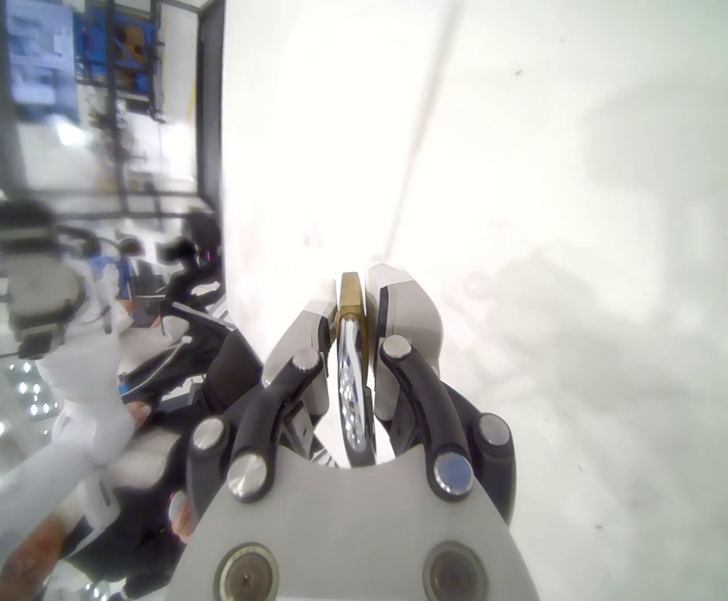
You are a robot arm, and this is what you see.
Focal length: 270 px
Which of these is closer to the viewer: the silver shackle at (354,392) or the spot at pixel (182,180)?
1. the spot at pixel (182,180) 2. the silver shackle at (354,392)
2
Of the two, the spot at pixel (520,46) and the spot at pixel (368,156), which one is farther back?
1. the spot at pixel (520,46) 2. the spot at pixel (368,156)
2
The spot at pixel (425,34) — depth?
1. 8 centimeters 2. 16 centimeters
2
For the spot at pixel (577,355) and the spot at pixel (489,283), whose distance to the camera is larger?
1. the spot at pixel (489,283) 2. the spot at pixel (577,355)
1
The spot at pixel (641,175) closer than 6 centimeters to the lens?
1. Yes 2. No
2
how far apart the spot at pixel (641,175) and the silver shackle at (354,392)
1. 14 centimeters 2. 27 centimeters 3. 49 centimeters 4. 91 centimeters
1
